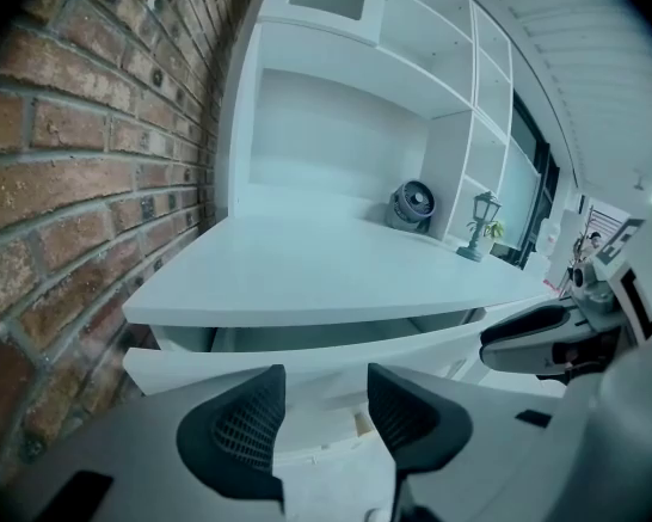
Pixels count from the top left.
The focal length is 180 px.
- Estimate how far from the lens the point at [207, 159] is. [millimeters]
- 508 mm
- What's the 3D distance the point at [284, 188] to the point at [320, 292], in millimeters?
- 559 mm
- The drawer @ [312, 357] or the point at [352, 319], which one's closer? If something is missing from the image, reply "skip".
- The drawer @ [312, 357]
